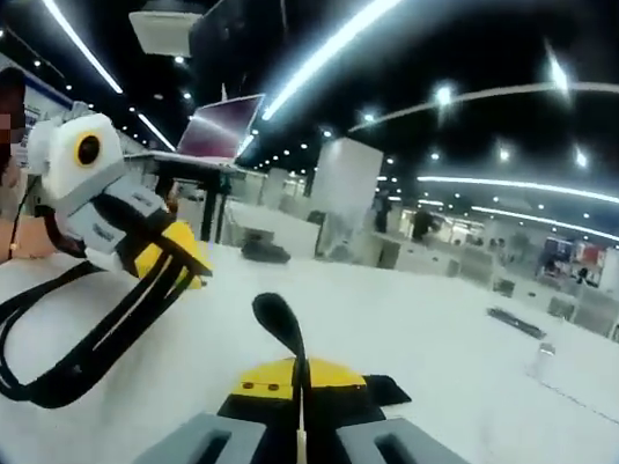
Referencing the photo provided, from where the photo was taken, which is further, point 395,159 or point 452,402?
point 395,159

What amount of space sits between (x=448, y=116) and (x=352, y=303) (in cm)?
393.4

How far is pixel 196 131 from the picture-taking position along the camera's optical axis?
74.9cm

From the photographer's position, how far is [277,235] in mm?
2094

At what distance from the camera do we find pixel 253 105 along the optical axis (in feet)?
2.120

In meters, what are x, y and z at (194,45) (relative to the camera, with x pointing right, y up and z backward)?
(-0.478, 0.788, -0.718)

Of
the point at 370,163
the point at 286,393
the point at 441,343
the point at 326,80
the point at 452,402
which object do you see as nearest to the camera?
the point at 286,393

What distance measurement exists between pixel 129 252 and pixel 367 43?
3088 millimetres

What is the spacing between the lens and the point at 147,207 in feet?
0.541

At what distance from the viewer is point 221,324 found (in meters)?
0.195

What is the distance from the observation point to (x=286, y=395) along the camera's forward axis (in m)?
0.070

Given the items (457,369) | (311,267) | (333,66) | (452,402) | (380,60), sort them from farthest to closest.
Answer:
(333,66) > (380,60) > (311,267) > (457,369) > (452,402)

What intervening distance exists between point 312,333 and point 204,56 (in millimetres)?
1036

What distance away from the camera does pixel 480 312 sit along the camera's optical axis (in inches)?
15.39

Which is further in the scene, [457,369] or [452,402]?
[457,369]

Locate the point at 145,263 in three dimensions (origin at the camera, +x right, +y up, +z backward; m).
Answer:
(-0.108, -0.019, -0.133)

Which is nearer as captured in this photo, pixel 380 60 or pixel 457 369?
pixel 457 369

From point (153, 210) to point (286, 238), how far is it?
194.6cm

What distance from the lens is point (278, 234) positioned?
6.880 feet

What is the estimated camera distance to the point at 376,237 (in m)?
3.569

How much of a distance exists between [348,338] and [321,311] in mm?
62

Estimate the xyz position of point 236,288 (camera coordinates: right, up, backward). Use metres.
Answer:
(-0.091, -0.070, -0.290)

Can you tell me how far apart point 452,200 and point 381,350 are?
5065mm
